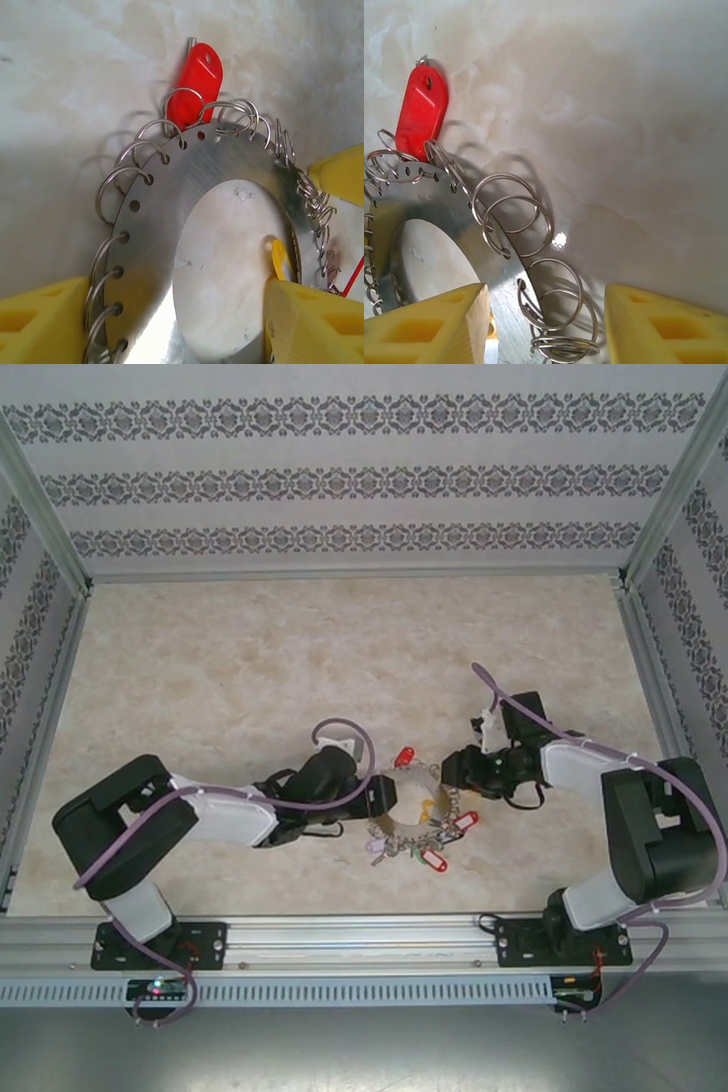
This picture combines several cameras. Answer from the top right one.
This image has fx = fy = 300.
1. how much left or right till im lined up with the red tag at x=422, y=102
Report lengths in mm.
Left 51 millimetres.
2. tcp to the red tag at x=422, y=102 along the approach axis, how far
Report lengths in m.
Around 0.056 metres.
